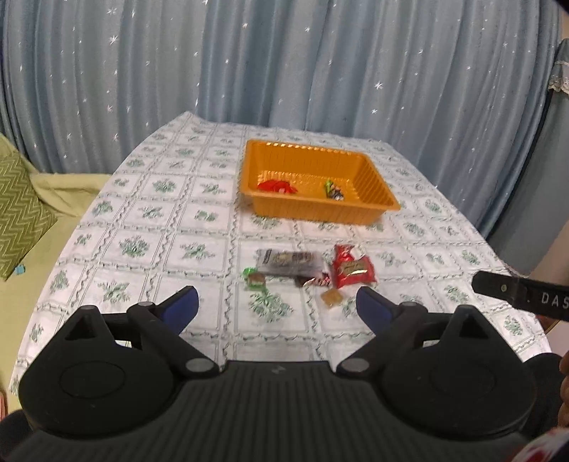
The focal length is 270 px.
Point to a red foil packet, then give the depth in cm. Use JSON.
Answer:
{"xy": [354, 272], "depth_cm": 33.9}

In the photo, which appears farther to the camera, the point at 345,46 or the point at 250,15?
the point at 345,46

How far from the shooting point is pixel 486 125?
97.1cm

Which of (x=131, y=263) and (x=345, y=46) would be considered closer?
(x=131, y=263)

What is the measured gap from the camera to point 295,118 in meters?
0.882

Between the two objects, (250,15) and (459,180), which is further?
(459,180)

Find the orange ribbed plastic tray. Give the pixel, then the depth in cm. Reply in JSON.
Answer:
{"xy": [373, 185], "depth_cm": 50.8}

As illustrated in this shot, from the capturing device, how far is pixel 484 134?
100.2cm

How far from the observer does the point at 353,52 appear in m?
0.781

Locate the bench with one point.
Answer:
[26, 308]

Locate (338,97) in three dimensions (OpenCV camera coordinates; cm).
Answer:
(22.7, -47.0, 88.8)

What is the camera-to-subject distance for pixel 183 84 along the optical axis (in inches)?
31.10

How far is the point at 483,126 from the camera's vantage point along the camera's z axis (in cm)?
97.4

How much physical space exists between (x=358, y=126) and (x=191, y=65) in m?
0.646

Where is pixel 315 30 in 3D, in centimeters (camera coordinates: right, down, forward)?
(12.4, -62.8, 68.5)

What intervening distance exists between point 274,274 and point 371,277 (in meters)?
0.132

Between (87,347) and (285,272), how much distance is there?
286 millimetres

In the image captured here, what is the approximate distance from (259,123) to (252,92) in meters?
0.119

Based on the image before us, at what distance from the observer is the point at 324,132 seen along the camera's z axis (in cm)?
95.9

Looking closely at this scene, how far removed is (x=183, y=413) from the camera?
0.042m
